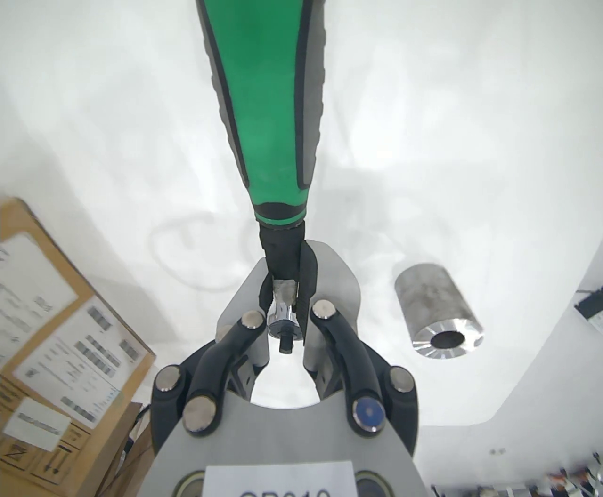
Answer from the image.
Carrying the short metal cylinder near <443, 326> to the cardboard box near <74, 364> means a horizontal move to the left in the frame.
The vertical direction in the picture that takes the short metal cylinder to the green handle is up.
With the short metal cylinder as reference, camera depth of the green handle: closer.
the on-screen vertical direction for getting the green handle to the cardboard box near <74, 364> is down
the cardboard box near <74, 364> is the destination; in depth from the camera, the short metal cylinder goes farther
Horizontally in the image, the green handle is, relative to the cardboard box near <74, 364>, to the right.
